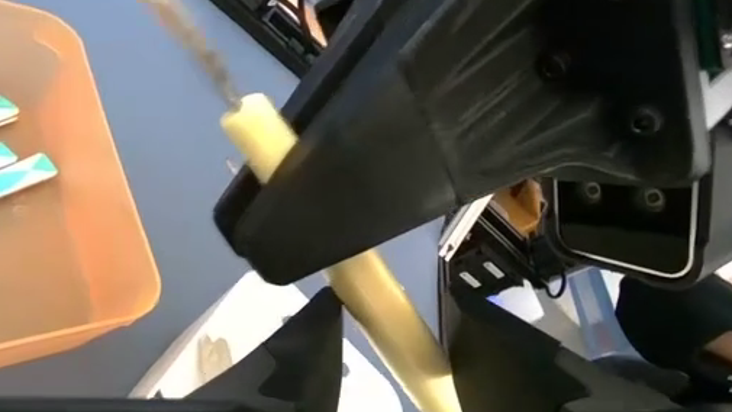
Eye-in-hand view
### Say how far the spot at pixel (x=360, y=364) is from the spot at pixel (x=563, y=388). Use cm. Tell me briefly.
Close to 24.8 cm.

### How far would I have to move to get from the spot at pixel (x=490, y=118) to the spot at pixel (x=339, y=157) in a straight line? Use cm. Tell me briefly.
Looks like 2.8 cm.

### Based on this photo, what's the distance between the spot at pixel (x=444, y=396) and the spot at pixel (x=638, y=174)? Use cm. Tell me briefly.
Approximately 6.1 cm.

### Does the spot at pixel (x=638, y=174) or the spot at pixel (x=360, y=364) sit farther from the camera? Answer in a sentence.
The spot at pixel (x=360, y=364) sits farther back.

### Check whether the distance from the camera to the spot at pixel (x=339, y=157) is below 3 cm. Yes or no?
No.

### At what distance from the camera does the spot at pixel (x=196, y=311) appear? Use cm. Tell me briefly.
31.6 cm, roughly.

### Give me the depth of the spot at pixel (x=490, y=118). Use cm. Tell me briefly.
Roughly 8.2 cm from the viewpoint.

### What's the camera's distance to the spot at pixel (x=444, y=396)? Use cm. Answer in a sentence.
Its depth is about 10.5 cm.

